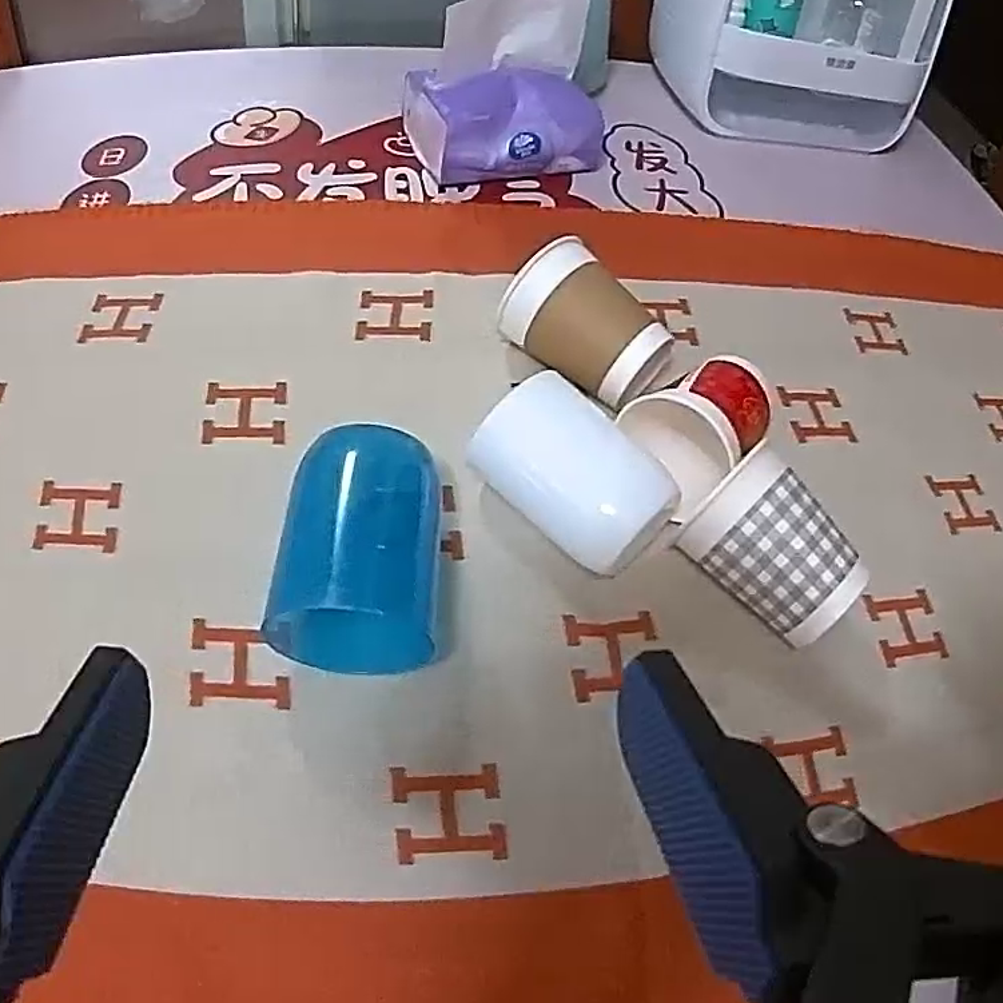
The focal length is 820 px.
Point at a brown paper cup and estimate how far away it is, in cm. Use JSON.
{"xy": [585, 335], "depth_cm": 44.8}
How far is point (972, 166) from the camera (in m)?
2.26
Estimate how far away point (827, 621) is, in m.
0.34
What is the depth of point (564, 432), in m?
0.39
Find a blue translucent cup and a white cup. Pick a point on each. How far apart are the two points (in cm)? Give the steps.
Blue translucent cup: at (358, 549), depth ≈ 35.0 cm
White cup: at (572, 489), depth ≈ 38.3 cm
Offset across the image ≈ 10.2 cm
Depth offset = 38.3 - 35.0 = 3.3 cm
Total distance = √(offset across the image² + depth offset²) = √(10.2² + 3.3²) = 10.7 cm
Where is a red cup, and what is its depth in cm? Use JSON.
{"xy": [728, 395], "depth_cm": 40.0}
